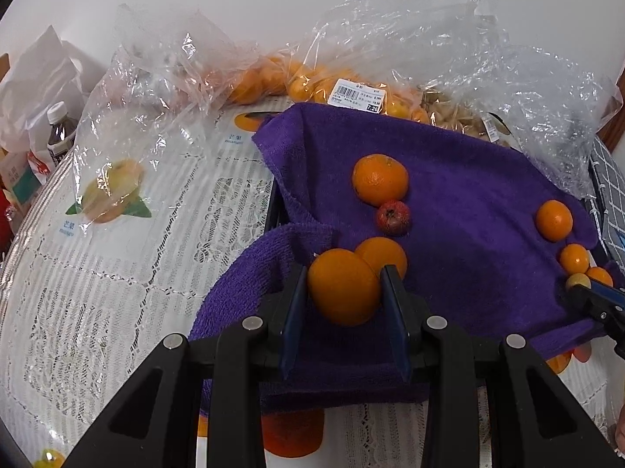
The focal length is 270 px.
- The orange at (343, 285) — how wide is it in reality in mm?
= 29
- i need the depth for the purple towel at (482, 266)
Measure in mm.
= 180
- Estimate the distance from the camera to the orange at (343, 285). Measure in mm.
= 108
